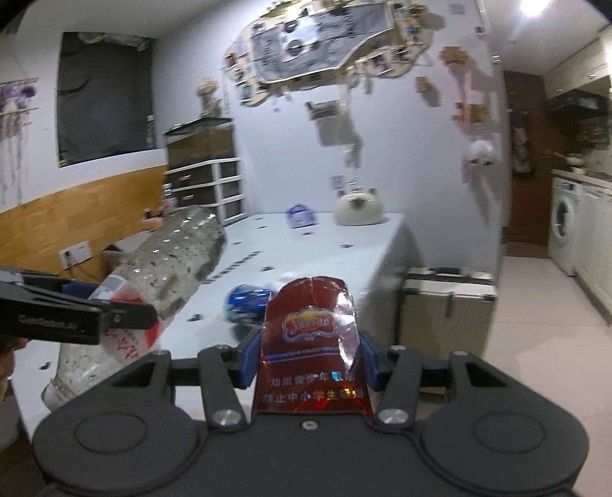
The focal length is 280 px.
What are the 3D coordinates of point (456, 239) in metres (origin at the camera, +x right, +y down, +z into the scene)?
(0.564, -0.102, 1.007)

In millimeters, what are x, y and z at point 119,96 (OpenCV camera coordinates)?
(-1106, -971, 1134)

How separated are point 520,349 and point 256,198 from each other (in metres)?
1.625

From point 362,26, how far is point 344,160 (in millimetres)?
592

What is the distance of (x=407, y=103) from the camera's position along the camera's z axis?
2.934ft

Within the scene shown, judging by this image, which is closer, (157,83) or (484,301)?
(484,301)

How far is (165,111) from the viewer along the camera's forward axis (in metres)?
1.346

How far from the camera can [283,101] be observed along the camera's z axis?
1084mm

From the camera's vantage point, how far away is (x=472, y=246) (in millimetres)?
987

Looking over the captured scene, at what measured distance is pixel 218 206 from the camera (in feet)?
3.832

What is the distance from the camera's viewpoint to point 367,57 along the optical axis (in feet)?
2.863

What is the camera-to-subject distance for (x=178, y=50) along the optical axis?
116.2 centimetres

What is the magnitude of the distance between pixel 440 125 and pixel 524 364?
1.223 m

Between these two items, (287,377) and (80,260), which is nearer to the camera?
(287,377)

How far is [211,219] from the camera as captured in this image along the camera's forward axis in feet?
0.797

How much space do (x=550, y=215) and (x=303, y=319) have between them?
11.206 feet

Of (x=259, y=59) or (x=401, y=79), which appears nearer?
(x=401, y=79)

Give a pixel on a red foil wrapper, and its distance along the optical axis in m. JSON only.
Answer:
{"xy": [312, 344], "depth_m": 0.117}
